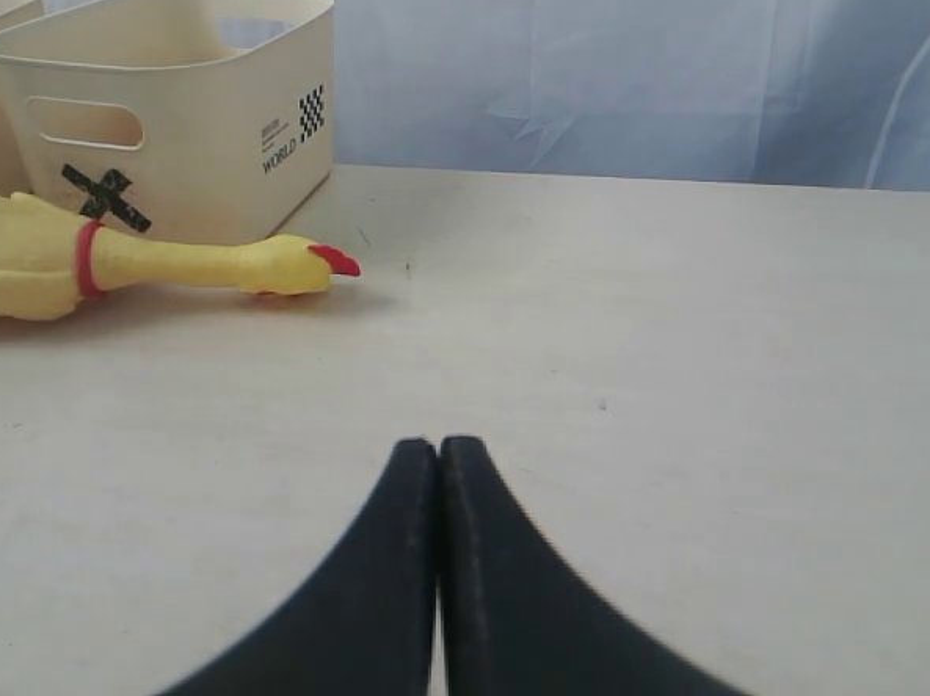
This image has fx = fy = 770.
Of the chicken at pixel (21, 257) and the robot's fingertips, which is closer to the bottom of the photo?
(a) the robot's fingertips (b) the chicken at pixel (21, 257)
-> a
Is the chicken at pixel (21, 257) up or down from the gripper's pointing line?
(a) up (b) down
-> b
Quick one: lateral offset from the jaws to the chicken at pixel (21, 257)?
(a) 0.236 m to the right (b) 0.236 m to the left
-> b
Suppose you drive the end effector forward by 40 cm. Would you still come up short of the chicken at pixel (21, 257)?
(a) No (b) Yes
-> a
